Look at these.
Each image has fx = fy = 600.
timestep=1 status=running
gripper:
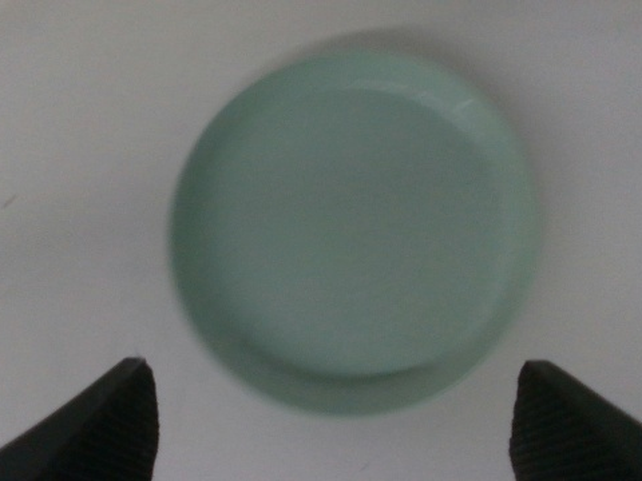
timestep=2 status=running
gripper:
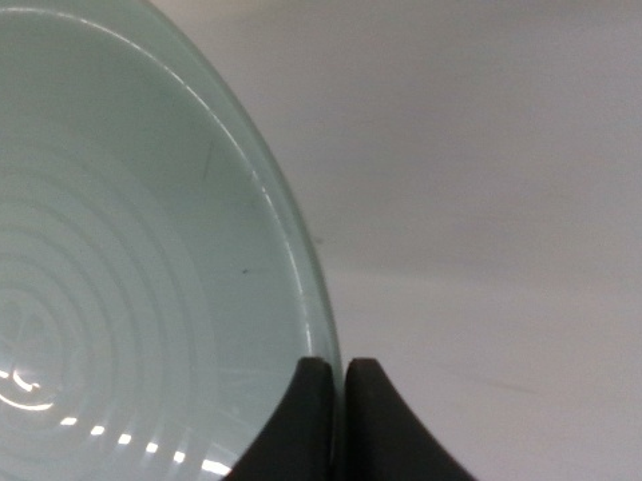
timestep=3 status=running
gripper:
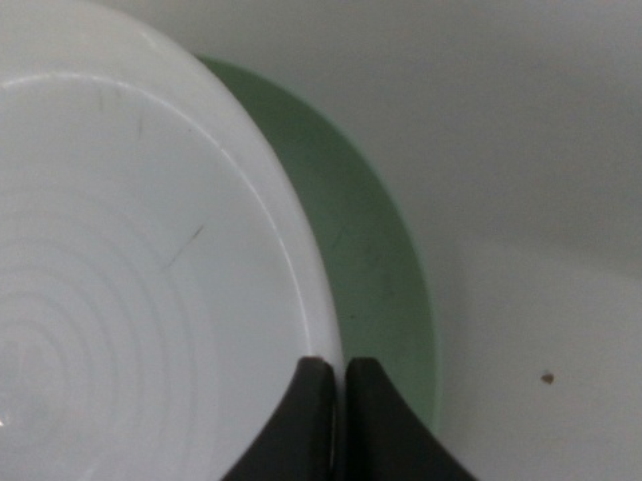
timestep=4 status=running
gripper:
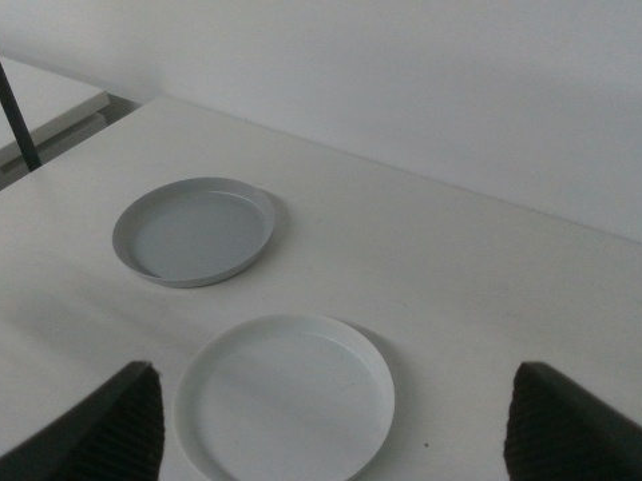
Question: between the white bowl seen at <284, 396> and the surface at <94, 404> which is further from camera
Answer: the white bowl seen at <284, 396>

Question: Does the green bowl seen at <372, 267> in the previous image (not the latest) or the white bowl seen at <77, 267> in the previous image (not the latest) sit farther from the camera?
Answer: the green bowl

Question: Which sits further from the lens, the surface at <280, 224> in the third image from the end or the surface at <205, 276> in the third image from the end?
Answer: the surface at <280, 224> in the third image from the end

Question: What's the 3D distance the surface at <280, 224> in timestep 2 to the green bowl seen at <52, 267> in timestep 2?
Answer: 132 mm

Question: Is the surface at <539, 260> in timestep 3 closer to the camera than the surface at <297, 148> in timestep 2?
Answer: yes

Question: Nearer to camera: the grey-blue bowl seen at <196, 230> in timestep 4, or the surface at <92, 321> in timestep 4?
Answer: the surface at <92, 321> in timestep 4

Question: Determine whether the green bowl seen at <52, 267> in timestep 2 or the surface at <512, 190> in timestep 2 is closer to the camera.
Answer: the green bowl seen at <52, 267> in timestep 2

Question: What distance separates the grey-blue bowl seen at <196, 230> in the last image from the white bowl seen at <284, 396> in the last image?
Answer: 260 mm

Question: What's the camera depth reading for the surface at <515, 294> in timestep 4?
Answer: 606 mm

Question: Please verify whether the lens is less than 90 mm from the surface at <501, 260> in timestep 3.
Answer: no

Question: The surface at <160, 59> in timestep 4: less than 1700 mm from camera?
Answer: yes

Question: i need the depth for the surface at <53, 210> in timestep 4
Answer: 750 mm

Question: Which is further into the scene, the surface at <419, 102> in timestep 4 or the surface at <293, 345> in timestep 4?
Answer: the surface at <419, 102> in timestep 4

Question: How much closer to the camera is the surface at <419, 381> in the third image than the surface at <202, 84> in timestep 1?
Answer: 177 mm

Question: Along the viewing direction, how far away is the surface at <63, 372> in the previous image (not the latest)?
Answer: 152 mm

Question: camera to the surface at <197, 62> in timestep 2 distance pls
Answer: 290 mm

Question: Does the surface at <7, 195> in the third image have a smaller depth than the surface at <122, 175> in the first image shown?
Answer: yes

